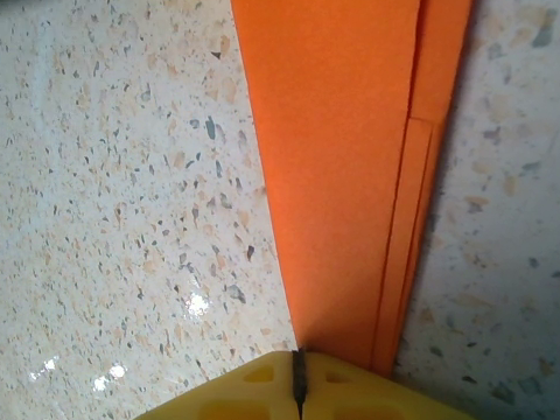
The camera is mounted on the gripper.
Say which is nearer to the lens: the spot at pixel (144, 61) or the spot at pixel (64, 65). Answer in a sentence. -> I'd say the spot at pixel (144, 61).
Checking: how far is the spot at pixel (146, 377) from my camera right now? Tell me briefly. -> About 143 mm from the camera.
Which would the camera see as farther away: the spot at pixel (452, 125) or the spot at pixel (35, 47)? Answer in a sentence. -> It's the spot at pixel (35, 47).
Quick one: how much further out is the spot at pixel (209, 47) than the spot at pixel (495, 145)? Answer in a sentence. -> I'd say 37 mm.
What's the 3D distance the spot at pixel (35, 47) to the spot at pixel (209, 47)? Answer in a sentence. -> It's about 96 mm.
